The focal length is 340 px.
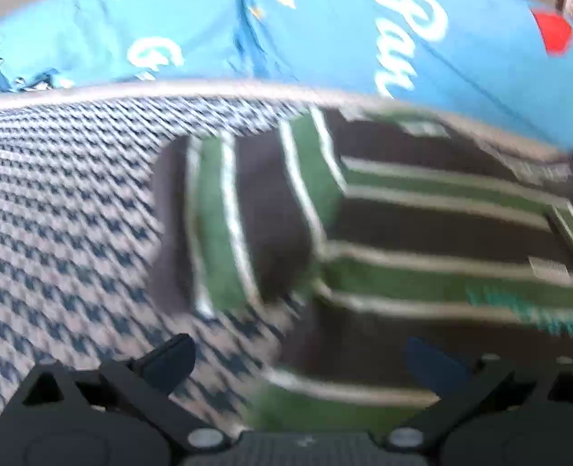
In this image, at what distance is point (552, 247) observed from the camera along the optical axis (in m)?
0.204

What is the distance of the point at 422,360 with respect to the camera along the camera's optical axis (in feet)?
0.373

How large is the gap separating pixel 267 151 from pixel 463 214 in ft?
0.513

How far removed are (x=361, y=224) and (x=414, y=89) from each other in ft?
0.665

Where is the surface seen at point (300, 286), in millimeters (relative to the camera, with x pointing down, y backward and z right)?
(30, -188, 8)

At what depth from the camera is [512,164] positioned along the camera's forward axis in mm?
266

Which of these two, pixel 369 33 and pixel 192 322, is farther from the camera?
pixel 369 33

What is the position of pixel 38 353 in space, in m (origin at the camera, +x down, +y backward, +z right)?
(0.074, -0.167, -0.163)

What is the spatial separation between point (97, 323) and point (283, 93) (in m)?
0.277

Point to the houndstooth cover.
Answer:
(47, 226)

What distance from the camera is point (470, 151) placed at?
258 millimetres

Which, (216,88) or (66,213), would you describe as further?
(216,88)

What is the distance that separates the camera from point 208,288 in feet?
0.648

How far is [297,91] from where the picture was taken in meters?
0.336

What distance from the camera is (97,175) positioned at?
0.888 ft

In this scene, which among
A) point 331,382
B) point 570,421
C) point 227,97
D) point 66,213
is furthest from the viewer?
point 227,97

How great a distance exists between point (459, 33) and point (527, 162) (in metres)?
0.151

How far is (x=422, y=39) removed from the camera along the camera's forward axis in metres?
0.291
